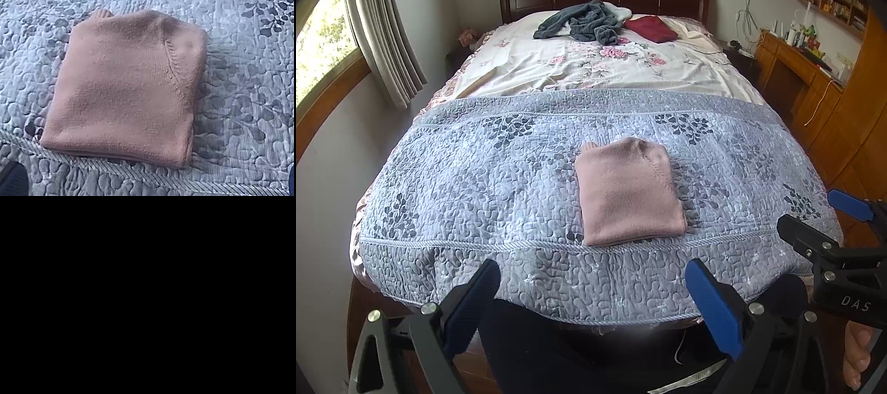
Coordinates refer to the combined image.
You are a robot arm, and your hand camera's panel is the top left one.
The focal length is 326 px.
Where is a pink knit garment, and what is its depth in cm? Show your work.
Position in the image: (129, 91)
Endpoints: (58, 74), (198, 96)
Size in pixels = √((198 - 58)² + (96 - 74)²) = 142 px
Actual size ≈ 22.2 cm
Depth = focal length × actual size / size in pixels = 326 × 22.2 / 142 = 51.0 cm
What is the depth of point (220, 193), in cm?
43.2
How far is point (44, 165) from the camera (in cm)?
45.9
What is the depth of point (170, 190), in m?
0.441
